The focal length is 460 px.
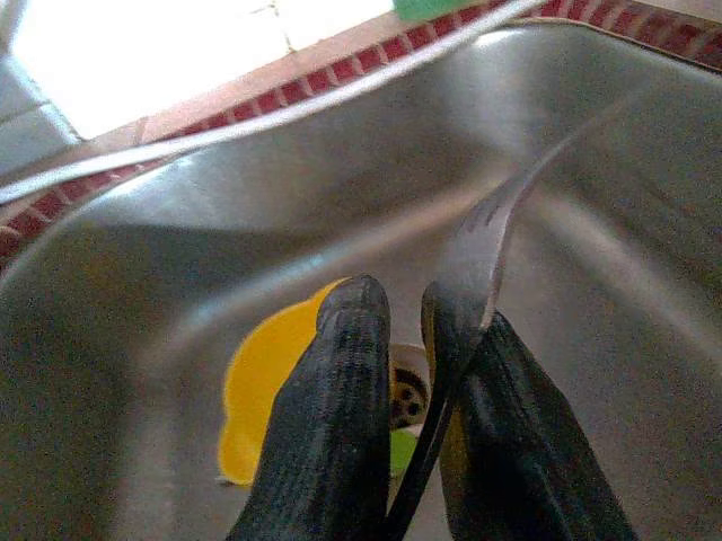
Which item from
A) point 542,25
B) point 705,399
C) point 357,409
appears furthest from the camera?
point 542,25

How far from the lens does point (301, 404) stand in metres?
0.062

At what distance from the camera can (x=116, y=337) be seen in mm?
340

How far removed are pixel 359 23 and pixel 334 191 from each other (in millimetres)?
143

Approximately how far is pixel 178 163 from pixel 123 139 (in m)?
0.070

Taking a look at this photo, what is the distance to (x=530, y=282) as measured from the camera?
1.106 feet

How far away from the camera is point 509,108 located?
339 millimetres

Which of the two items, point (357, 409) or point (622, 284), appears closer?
point (357, 409)

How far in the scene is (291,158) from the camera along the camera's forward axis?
0.332 m

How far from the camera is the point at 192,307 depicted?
0.373 metres

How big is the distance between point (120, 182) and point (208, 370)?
154 mm

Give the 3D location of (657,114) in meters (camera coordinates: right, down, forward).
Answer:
(0.171, -0.085, 0.256)

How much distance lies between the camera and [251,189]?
0.339m

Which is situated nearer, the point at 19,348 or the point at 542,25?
the point at 19,348

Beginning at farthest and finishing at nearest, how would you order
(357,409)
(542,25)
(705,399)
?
(542,25) → (705,399) → (357,409)

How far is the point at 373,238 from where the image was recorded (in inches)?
15.26

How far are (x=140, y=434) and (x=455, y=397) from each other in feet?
1.058

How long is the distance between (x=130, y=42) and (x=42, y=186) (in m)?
0.126

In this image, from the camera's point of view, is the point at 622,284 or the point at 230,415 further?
the point at 622,284

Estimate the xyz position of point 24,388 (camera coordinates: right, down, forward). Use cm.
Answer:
(-19.3, 7.2, 26.2)

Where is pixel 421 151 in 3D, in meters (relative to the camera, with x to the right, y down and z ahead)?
(0.050, -0.089, 0.358)

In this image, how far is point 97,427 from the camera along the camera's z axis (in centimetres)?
30.2

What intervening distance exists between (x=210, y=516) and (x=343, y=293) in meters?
0.269
